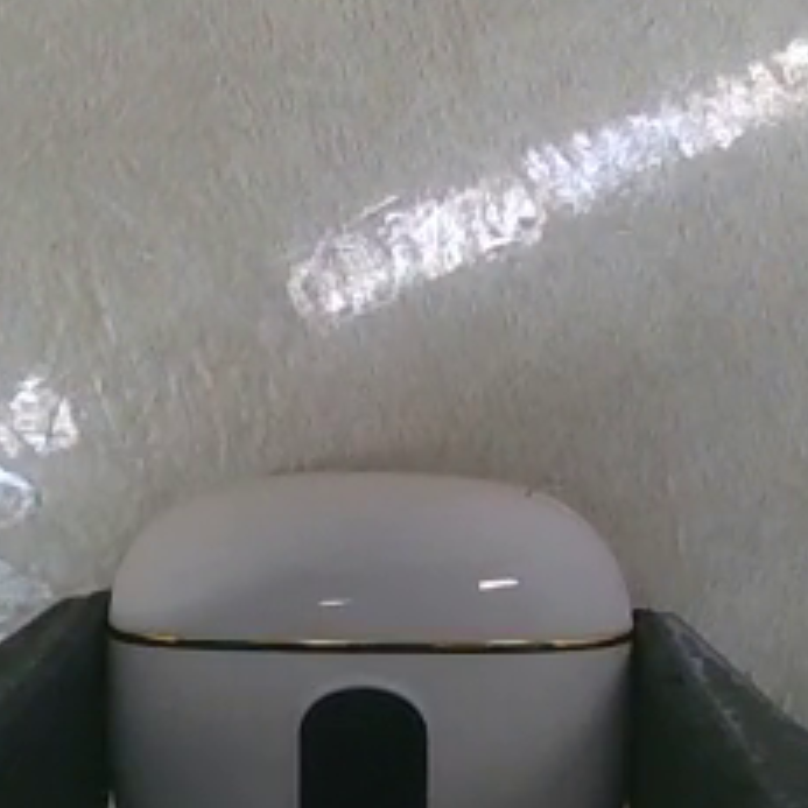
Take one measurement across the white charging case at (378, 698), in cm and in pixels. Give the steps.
True size ~ 5.0 cm
Edge pixels: (109, 686), (622, 709)
Size in pixels = sqrt((622 - 109)**2 + (709 - 686)**2) = 514 px
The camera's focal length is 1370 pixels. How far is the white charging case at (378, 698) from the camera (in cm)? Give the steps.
Distance from the camera = focal length * true size / size in pixels = 1370 * 5.0 / 514 = 13.3 cm
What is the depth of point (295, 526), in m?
0.132
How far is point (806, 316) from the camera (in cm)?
15.1
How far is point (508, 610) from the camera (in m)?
0.130
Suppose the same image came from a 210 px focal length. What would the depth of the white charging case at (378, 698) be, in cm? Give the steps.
Distance from the camera = focal length * true size / size in pixels = 210 * 5.0 / 514 = 2.0 cm
